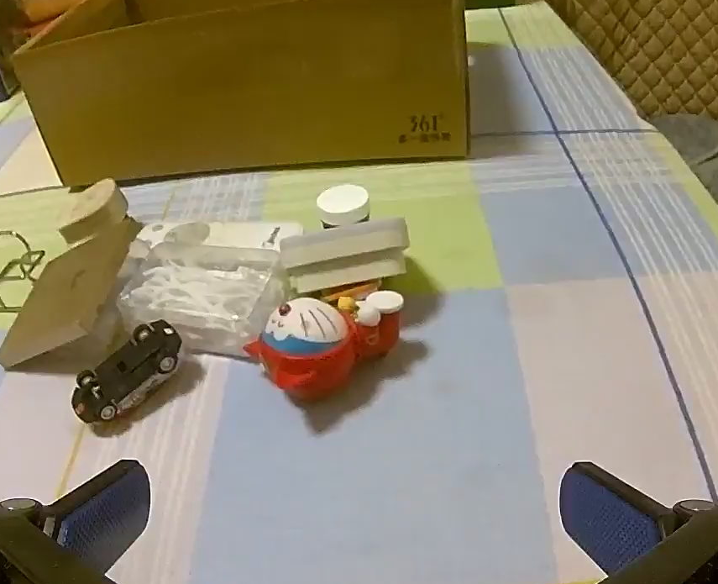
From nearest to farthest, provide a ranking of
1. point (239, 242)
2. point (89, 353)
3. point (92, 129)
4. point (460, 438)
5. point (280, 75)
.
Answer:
point (460, 438), point (89, 353), point (239, 242), point (280, 75), point (92, 129)

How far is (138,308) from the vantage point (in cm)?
31.8

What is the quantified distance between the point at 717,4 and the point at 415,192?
2.155ft

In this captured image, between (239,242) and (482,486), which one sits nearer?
(482,486)

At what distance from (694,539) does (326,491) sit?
194mm

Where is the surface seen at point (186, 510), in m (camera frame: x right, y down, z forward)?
(-0.074, 0.093, 0.251)

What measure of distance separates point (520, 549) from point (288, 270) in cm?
16.7

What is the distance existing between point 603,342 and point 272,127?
0.880 feet

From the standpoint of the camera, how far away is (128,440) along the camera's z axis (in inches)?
11.15

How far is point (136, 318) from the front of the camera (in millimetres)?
322

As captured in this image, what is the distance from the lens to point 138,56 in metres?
0.395

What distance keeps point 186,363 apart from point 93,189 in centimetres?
16.7

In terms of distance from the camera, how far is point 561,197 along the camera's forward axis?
0.391 metres

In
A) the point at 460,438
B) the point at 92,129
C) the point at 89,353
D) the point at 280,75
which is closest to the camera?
the point at 460,438

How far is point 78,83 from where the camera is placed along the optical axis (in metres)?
0.411

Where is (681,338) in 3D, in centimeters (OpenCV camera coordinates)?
(16.2, 2.2, 28.6)

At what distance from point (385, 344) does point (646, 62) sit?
72.1cm

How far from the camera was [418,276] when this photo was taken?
1.146ft

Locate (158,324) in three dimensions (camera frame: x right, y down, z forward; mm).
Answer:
(-103, 16, 310)

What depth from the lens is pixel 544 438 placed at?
256 mm

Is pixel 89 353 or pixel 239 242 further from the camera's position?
pixel 239 242

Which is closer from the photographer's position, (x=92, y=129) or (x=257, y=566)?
(x=257, y=566)

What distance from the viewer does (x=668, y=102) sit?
81.2cm
